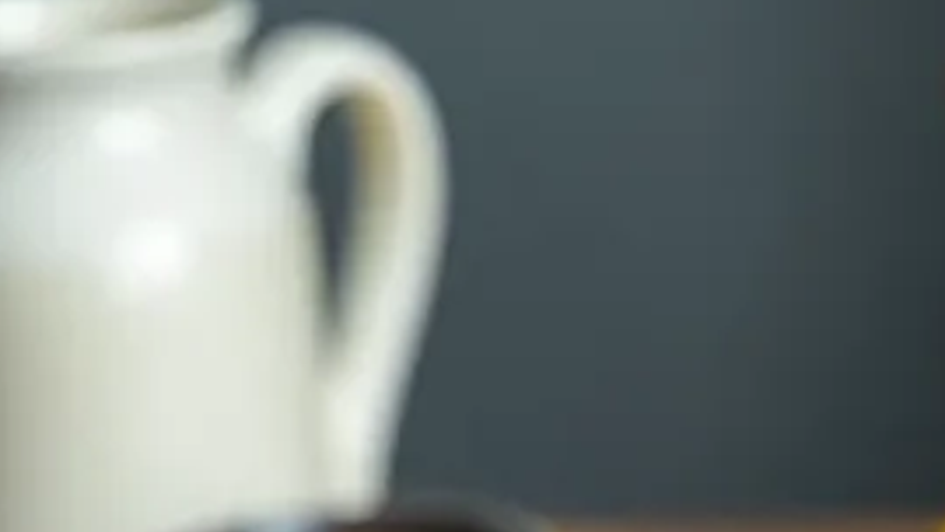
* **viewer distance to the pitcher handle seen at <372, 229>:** 36 inches.
